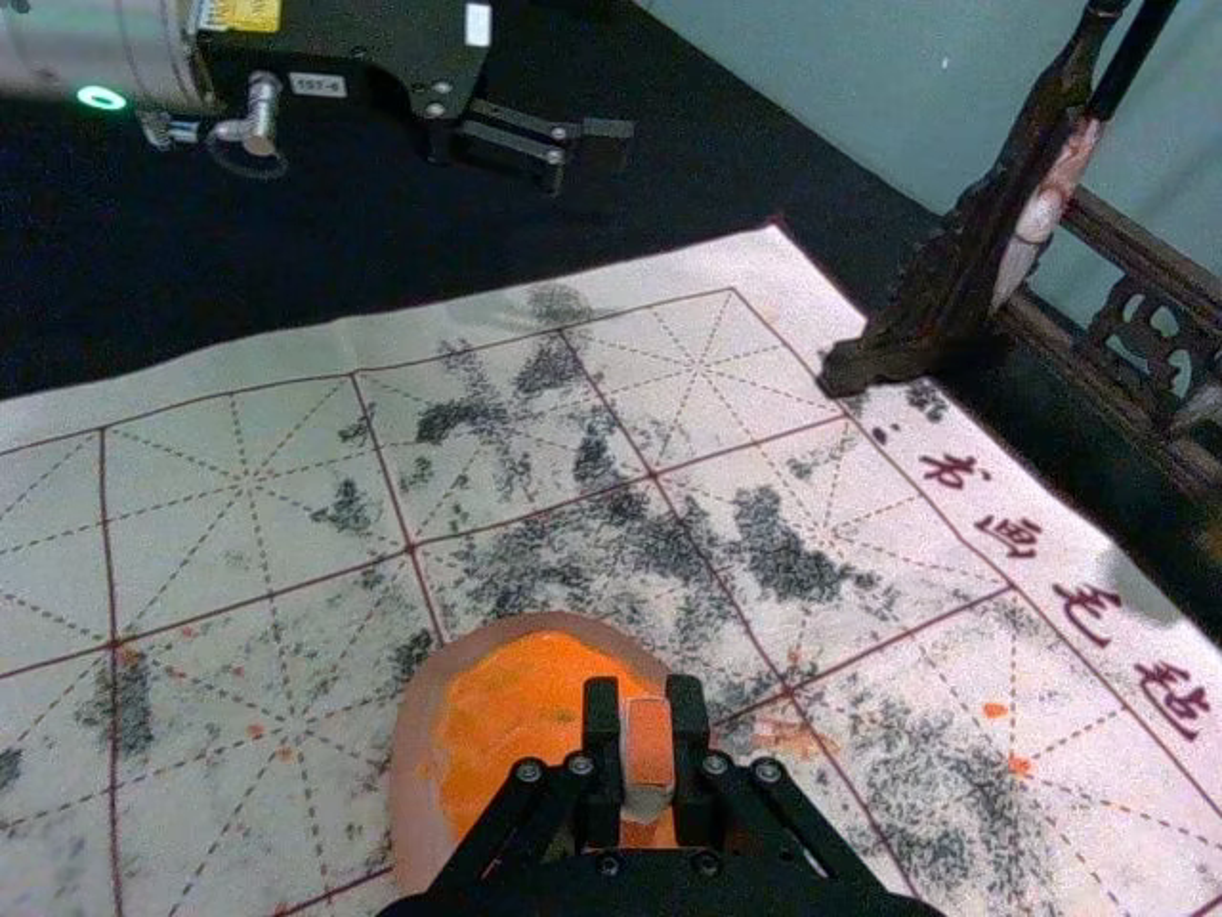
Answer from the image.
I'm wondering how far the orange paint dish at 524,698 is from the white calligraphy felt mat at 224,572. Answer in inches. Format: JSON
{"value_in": 4.8}
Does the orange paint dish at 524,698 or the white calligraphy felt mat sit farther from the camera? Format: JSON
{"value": "white calligraphy felt mat"}
